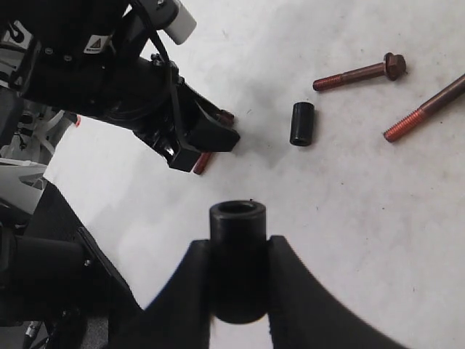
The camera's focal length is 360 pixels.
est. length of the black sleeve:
4 cm
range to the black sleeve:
10 cm
